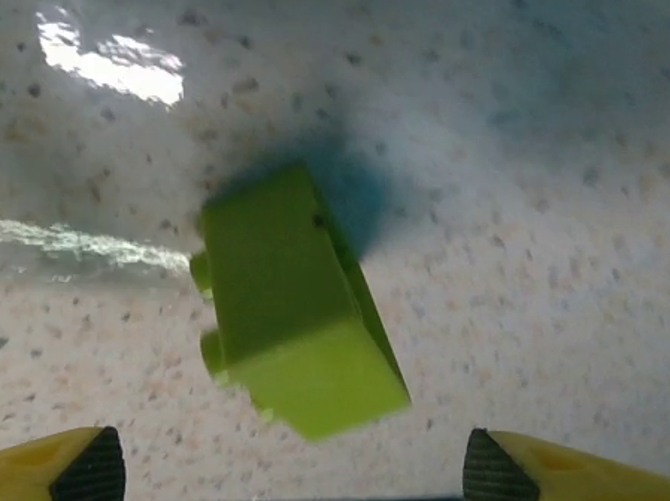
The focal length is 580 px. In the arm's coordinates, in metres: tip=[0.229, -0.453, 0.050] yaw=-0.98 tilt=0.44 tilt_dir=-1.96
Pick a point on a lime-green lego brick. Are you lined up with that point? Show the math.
Lime-green lego brick: pixel (293, 319)
Where the gripper would land: (288, 439)
Error right in the picture: about 0.002 m
Error up in the picture: about 0.028 m
Picture right, in the arm's axes = (cos(yaw), sin(yaw)) = (cos(-0.98), sin(-0.98)) = (0.557, -0.830)
Picture up, in the arm's axes = (-sin(yaw), cos(yaw)) = (0.830, 0.557)
Move = error right * picture right + error up * picture up = 0.002 * (0.557, -0.830) + 0.028 * (0.830, 0.557) = (0.024, 0.014) m
Target = tip + move = (0.229, -0.453) + (0.024, 0.014) = (0.253, -0.439) m
Distance to move = sqrt(0.024^2 + 0.014^2) = 0.028 m
Lined up (within 0.02 m)? 0.028 >= 0.02, so no
